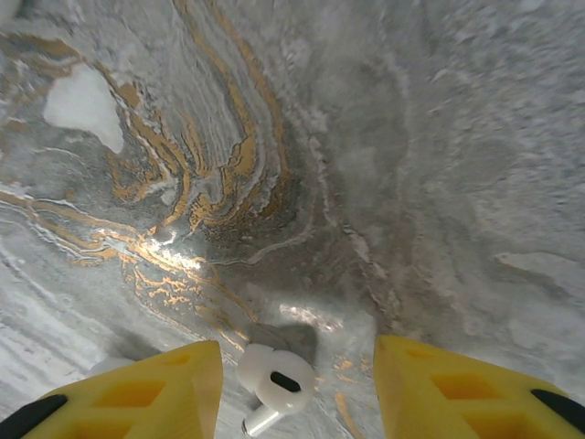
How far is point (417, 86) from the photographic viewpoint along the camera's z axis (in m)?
0.079

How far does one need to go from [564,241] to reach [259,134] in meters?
0.078

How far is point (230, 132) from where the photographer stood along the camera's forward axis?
8.6 centimetres

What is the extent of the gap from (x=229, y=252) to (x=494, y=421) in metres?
0.068

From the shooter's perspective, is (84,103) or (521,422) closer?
(521,422)

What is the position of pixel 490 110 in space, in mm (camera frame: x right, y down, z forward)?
(43, -24, 79)

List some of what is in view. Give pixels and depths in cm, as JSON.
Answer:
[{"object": "white earbud", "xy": [274, 377], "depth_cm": 9.3}]

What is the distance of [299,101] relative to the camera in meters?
0.082

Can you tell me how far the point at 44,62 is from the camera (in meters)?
0.085

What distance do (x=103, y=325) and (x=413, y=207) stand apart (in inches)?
3.80

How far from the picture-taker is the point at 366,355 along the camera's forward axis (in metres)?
0.102

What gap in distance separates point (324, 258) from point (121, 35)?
72mm

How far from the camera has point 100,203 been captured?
0.313 ft

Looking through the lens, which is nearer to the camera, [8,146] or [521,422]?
[521,422]

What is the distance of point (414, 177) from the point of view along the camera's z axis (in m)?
0.085

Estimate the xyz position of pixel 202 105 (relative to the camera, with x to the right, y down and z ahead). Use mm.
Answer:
(-22, -27, 85)

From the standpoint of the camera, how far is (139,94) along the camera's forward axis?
8.5 centimetres
